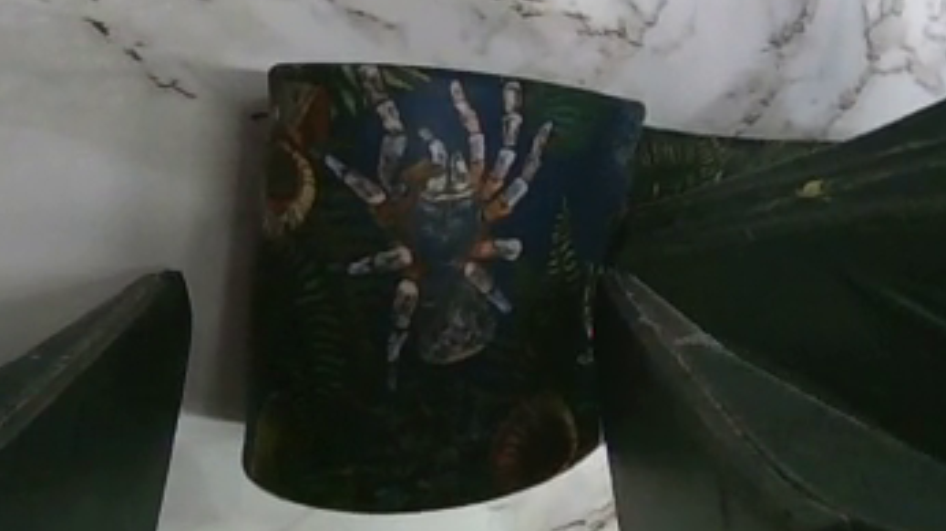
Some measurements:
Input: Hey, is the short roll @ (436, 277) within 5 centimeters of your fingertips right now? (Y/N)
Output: Y
